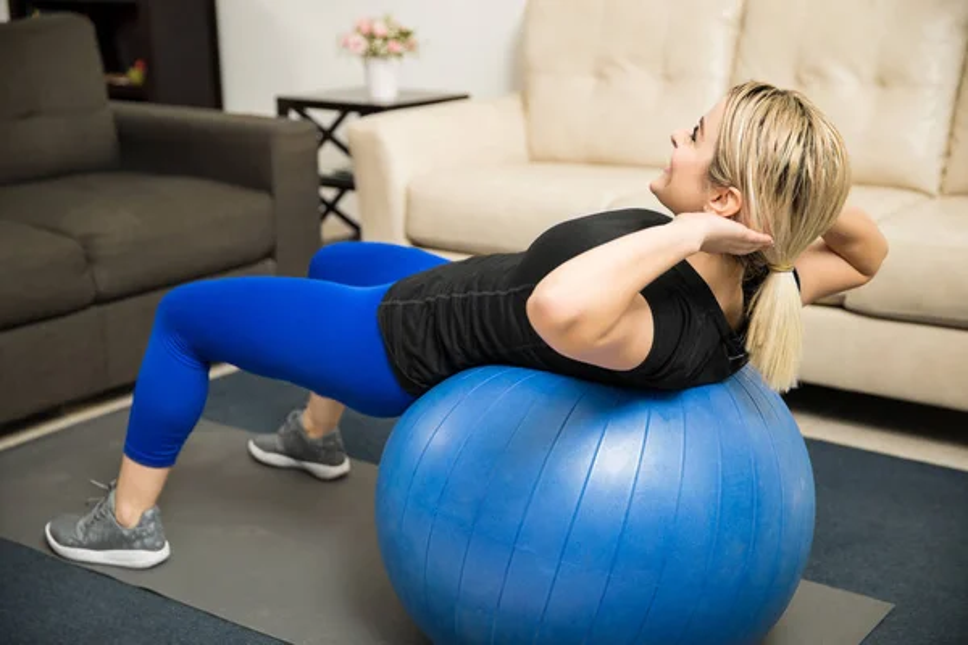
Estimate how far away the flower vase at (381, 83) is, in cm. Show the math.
Opposite edges: (381, 58), (381, 102)
Real size: about 15.5 cm
Apparent size = 102 - 58 = 44 px
Focal length: about 1200 px
Depth = focal length * real size / apparent size = 1200 * 15.5 / 44 = 422.7 cm
